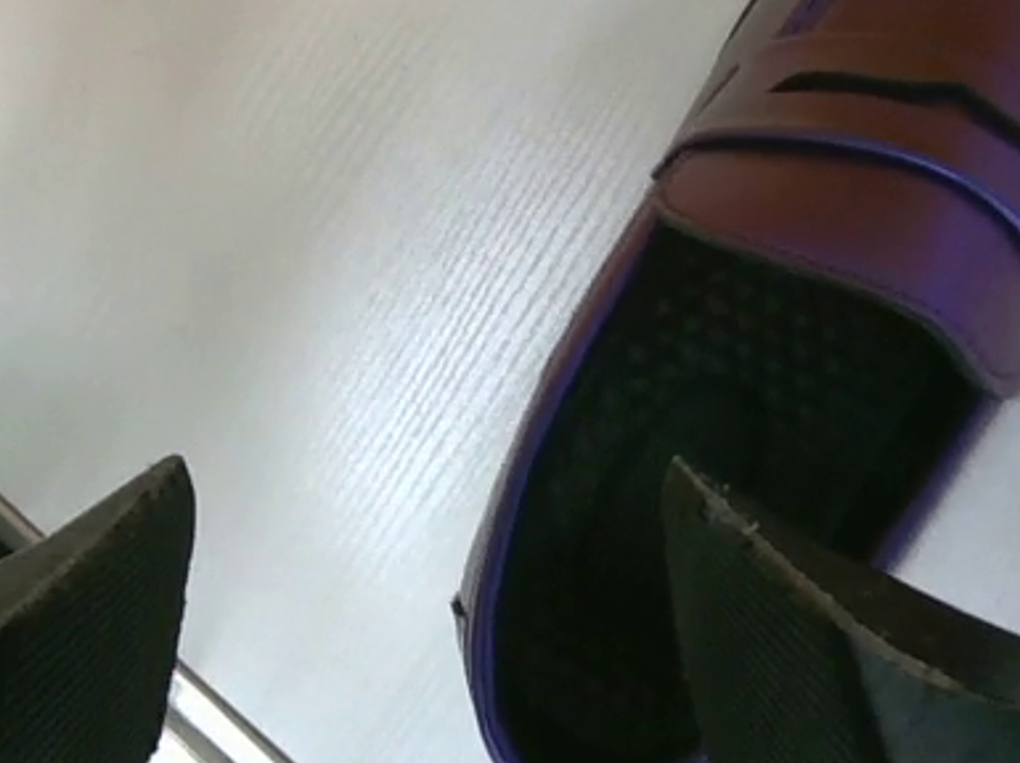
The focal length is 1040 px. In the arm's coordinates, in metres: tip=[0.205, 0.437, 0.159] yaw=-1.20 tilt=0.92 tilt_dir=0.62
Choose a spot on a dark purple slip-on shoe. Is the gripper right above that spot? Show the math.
Dark purple slip-on shoe: pixel (933, 112)
Going straight down, the gripper lands at: (530, 445)
Gap right in the image ≈ 0.076 m
Gap up in the image ≈ 0.061 m
Image right, in the arm's axes = (cos(yaw), sin(yaw)) = (cos(-1.20), sin(-1.20)) = (0.362, -0.932)
Image up, in the arm's axes = (-sin(yaw), cos(yaw)) = (0.932, 0.362)
Move = gap right * image right + gap up * image up = 0.076 * (0.362, -0.932) + 0.061 * (0.932, 0.362) = (0.084, -0.049) m
Target = tip + move = (0.205, 0.437) + (0.084, -0.049) = (0.289, 0.388) m
Distance to move = sqrt(0.084^2 + (-0.049)^2) = 0.097 m
Lined up (within 0.02 m)? 0.097 >= 0.02, so no
